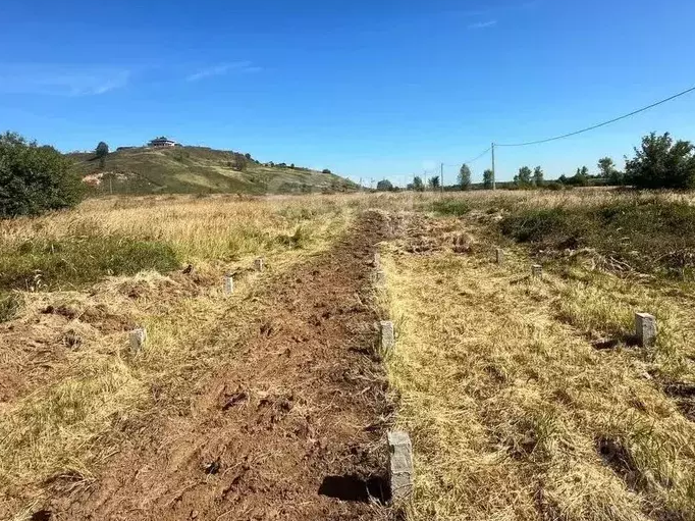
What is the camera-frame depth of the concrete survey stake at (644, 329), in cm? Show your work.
Opposite edges: (645, 312), (645, 346)
Physical span parallel to the image plane ≈ 39.9 cm
Span in the image = 346 − 312 = 34 px
Focal length ≈ 460 px
Distance from the camera = focal length × physical span ÷ span in the image = 460 × 39.9 ÷ 34 = 539.8 cm
